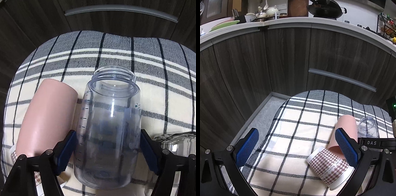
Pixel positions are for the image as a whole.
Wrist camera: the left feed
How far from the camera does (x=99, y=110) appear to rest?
9.3cm

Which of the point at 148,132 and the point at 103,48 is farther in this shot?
the point at 103,48

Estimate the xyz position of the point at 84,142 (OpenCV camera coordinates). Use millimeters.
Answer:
(-13, 41, 90)

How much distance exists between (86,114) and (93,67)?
0.339 feet

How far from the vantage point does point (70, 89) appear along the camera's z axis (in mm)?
116

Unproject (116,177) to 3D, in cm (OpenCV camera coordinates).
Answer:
(1.6, 7.3, 7.3)

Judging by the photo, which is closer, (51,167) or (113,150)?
(51,167)

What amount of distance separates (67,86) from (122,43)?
5.71 inches

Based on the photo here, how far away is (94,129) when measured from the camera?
89 mm

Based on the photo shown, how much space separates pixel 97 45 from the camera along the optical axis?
0.628 feet

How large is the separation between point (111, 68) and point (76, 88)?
0.079 m

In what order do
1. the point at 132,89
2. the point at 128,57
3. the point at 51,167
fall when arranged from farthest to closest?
1. the point at 128,57
2. the point at 132,89
3. the point at 51,167

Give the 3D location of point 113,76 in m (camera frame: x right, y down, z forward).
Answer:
(0.016, -0.022, 0.105)

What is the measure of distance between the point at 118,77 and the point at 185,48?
215mm

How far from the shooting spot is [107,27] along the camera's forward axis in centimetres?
47.3

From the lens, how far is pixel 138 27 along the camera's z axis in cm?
42.1

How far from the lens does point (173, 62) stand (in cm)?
15.2

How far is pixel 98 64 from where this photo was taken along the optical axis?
0.175m

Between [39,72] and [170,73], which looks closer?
[170,73]

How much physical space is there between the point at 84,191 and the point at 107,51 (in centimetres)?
25.2

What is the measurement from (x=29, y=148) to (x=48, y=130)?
0.113ft

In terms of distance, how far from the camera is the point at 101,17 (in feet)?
1.362

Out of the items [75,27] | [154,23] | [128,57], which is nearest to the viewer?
[128,57]
